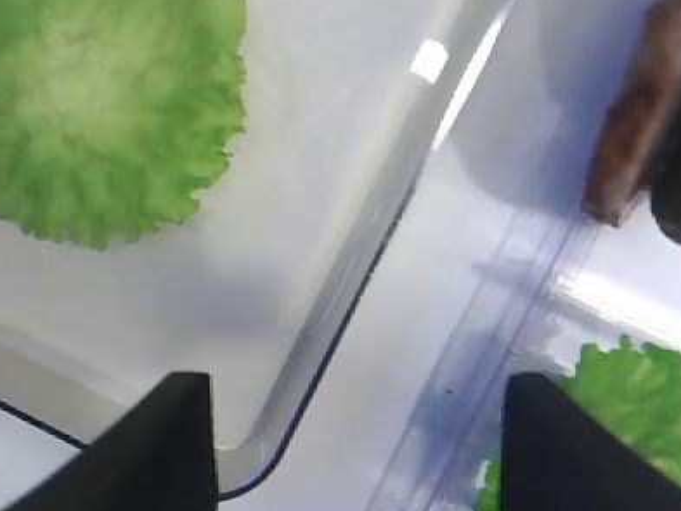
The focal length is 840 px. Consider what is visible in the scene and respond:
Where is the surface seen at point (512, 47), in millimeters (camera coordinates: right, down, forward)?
(59, -72, 289)

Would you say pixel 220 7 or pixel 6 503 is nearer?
pixel 220 7

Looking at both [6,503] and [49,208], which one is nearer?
[49,208]

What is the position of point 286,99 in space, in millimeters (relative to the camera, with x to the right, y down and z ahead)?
(-19, -55, 295)

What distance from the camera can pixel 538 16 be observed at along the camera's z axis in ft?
0.941

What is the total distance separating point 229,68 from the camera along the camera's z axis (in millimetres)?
281

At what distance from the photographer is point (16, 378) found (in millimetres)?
312

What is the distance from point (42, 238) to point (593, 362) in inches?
7.20

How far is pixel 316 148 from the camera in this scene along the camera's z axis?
0.971 ft

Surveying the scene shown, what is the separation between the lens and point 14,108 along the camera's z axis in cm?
28.8

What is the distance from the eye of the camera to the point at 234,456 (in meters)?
0.314

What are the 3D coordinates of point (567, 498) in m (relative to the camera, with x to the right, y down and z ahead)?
(0.024, 0.026, 0.091)

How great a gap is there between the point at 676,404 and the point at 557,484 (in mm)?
138

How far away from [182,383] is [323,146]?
191 millimetres

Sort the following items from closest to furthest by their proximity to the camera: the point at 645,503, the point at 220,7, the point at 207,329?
1. the point at 645,503
2. the point at 220,7
3. the point at 207,329

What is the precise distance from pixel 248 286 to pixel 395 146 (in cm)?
7.3

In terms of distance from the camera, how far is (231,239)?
303 mm

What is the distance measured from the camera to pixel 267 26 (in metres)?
0.293

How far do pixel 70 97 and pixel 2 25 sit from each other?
0.033m

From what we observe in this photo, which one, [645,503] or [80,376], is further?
[80,376]

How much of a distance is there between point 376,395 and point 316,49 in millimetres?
125

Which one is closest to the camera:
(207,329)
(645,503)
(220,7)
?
(645,503)

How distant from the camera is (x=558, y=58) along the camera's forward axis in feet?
0.943
